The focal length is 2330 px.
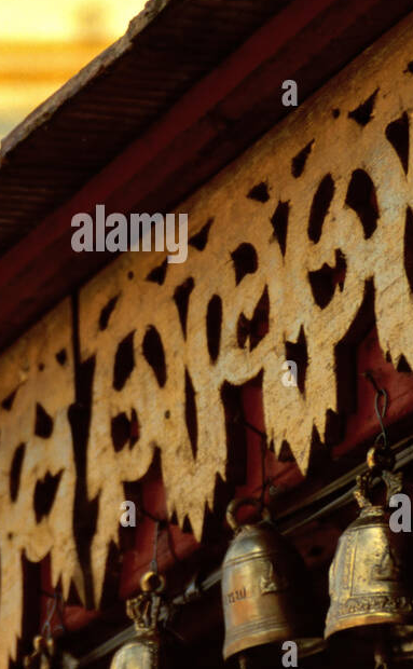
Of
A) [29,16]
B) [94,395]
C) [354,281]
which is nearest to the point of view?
[354,281]

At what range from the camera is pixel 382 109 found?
379 cm

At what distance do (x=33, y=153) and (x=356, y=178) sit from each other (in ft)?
2.14

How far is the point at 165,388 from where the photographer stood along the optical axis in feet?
13.7

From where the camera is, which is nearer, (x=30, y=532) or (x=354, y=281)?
(x=354, y=281)

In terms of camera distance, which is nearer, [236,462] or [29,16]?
[236,462]

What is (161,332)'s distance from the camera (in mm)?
4227

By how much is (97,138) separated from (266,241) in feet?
1.32

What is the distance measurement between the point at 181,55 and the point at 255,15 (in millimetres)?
160

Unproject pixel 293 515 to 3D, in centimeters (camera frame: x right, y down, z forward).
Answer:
(15, 31, 397)

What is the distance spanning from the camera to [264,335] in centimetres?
396

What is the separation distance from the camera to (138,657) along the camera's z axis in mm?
4129

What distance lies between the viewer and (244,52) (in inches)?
156

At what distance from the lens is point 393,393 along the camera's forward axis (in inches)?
146

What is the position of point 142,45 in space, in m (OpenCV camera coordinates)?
(-0.11, -0.48, 3.88)

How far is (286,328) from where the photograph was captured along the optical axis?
387 centimetres

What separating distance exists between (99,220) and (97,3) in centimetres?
482

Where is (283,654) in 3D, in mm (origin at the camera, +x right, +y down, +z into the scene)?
(127, 532, 3894)

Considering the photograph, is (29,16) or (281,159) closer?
(281,159)

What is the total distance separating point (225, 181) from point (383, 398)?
2.20 feet

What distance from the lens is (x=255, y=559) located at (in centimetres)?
385

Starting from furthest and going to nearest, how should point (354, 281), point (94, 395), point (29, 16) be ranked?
1. point (29, 16)
2. point (94, 395)
3. point (354, 281)

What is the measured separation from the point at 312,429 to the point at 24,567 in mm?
922
